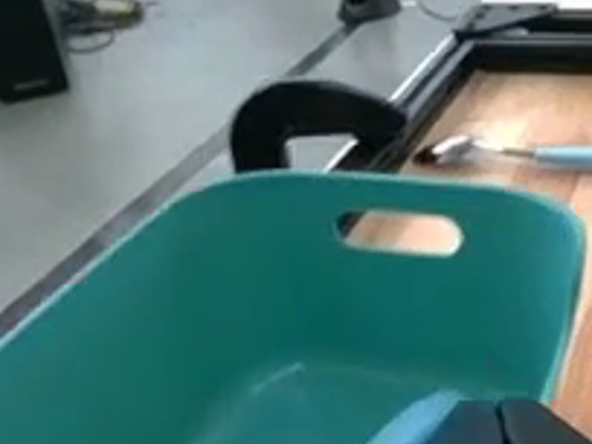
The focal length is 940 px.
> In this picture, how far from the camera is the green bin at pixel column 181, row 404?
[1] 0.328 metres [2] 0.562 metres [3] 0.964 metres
[1]
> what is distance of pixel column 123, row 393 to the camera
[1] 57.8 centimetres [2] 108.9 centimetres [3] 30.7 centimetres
[3]
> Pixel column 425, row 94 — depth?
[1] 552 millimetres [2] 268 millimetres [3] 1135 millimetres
[1]
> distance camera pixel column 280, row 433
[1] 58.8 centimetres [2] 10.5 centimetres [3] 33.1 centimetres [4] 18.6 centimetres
[3]
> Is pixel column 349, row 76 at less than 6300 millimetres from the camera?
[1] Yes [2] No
[1]
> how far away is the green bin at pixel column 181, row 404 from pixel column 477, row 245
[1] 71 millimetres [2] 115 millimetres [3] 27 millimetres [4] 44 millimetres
[2]
